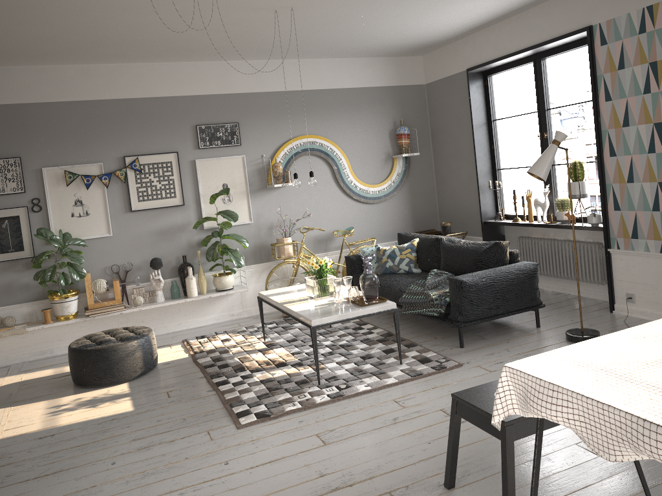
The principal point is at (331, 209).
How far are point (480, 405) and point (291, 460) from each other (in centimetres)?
121

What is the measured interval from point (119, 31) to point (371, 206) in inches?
145

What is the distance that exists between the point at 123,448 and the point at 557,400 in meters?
2.79

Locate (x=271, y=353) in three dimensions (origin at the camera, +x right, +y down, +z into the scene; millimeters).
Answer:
(-530, 1298, 5128)

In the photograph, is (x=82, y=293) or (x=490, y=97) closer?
(x=82, y=293)

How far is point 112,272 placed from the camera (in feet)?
20.3

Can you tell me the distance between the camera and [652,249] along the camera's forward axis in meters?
4.86

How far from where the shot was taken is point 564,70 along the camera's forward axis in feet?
147

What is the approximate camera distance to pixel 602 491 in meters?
2.58

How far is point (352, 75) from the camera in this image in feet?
23.8

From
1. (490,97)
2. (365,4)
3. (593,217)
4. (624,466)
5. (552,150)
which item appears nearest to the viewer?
(624,466)

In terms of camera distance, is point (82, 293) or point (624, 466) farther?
point (82, 293)

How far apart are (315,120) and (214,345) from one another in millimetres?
3008

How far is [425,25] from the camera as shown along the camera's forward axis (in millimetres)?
5997

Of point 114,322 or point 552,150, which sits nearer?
point 552,150

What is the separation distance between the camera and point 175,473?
3.18 m

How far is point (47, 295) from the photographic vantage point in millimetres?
5757

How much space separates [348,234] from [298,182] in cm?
214

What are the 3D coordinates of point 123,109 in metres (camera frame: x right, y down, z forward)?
(-2.25, -1.08, 6.20)

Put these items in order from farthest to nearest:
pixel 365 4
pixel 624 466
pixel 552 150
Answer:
pixel 365 4
pixel 552 150
pixel 624 466

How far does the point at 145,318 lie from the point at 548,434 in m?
4.54

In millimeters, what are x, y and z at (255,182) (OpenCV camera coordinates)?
(-894, -315, 6786)

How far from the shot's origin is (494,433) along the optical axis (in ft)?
7.97
